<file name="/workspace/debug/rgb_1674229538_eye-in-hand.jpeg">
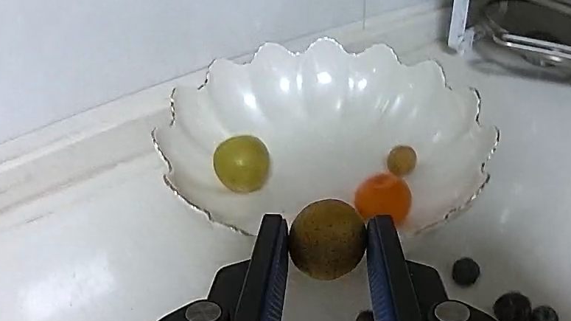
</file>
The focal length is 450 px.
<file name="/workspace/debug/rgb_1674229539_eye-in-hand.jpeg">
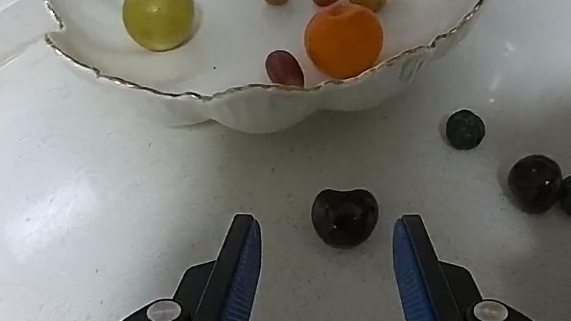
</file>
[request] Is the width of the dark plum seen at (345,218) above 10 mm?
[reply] yes
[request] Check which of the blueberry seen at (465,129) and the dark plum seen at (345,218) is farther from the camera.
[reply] blueberry
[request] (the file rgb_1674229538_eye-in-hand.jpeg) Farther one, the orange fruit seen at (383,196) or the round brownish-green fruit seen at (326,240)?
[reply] orange fruit
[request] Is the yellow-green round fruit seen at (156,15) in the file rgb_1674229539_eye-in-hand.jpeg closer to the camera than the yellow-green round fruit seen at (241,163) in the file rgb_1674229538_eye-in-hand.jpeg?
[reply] yes
